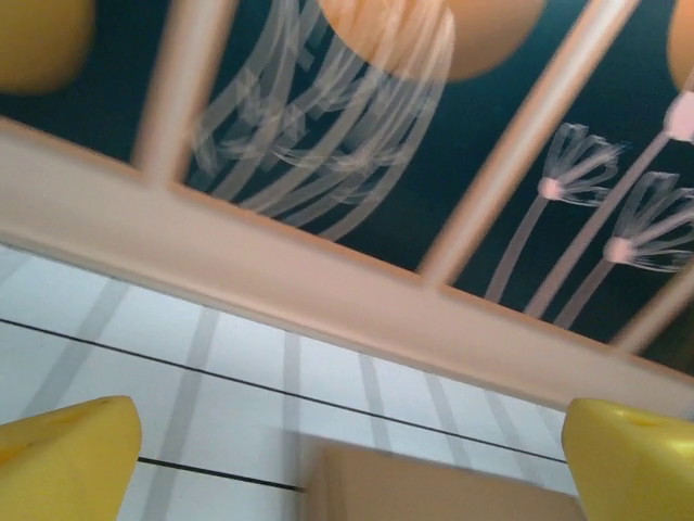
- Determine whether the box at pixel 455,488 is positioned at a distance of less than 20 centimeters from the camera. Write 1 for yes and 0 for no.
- 0
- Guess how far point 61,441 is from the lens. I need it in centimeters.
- 7.1 centimeters, roughly.
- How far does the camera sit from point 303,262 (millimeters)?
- Depth: 521 millimeters.
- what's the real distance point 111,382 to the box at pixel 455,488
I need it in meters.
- 0.308 meters
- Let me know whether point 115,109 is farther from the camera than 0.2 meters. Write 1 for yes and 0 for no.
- 1
